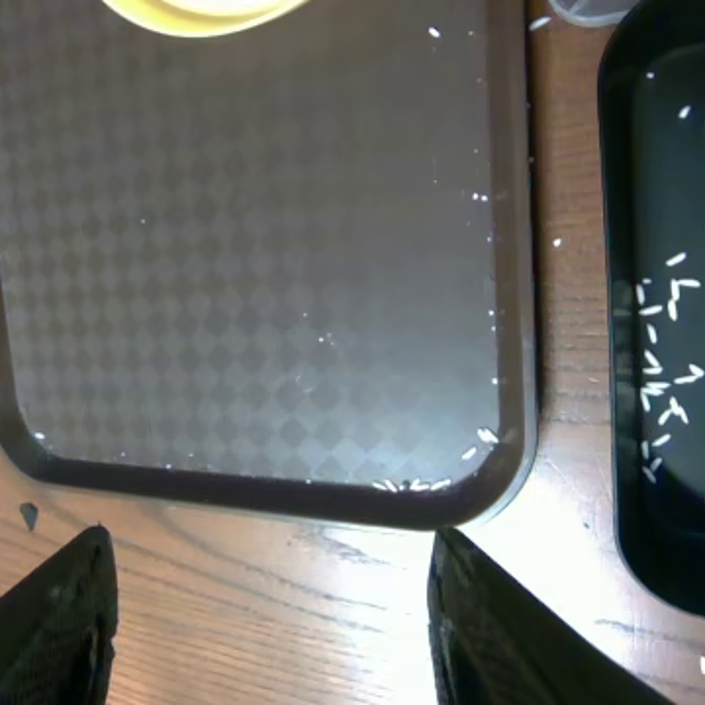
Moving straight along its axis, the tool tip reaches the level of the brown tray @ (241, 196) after 21 cm.
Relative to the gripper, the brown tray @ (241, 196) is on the left.
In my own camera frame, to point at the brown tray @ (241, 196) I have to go up.
